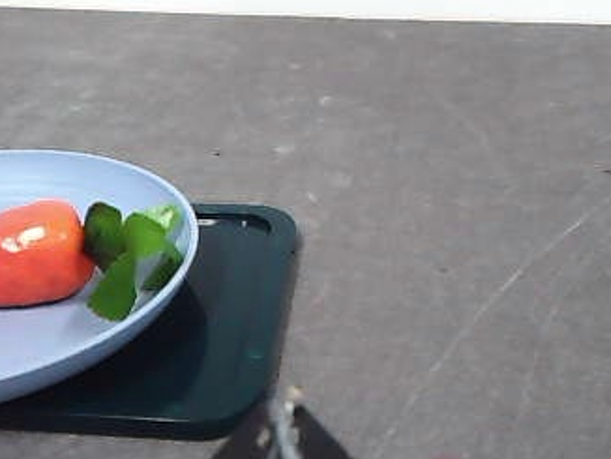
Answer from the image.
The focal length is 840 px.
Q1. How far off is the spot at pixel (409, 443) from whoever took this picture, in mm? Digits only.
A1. 295

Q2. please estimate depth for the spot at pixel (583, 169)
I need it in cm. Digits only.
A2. 48.1

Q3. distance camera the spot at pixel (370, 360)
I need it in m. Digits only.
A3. 0.334

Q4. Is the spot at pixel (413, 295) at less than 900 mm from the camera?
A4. Yes.

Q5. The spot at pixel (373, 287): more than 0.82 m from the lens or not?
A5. No.

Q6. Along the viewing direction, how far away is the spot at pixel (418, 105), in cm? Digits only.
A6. 56.5

